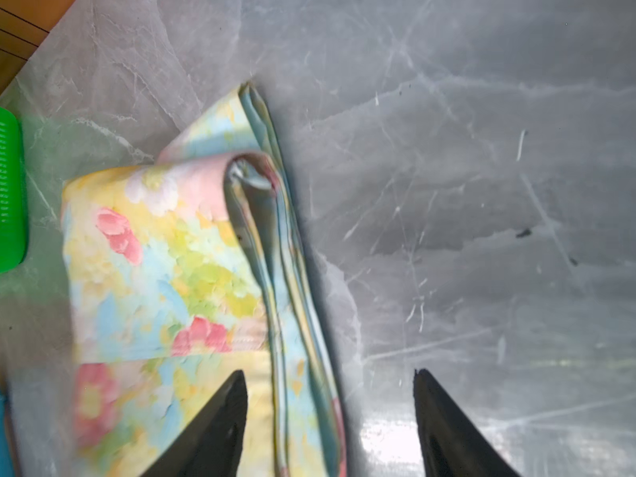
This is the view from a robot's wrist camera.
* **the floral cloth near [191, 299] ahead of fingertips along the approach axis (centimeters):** 7
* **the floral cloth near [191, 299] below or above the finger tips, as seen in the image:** above
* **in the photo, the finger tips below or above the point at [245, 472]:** above
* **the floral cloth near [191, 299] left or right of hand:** left
